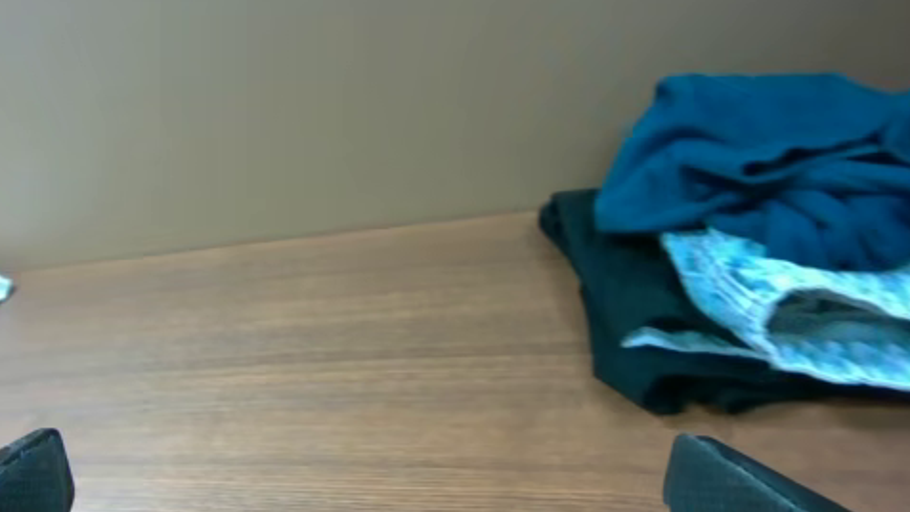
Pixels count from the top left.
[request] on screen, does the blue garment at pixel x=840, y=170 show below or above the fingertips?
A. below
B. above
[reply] B. above
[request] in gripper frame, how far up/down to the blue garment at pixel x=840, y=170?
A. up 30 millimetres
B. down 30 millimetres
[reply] B. down 30 millimetres
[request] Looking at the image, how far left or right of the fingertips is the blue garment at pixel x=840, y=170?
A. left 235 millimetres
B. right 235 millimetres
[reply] B. right 235 millimetres
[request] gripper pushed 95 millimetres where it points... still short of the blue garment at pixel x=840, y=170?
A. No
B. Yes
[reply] B. Yes
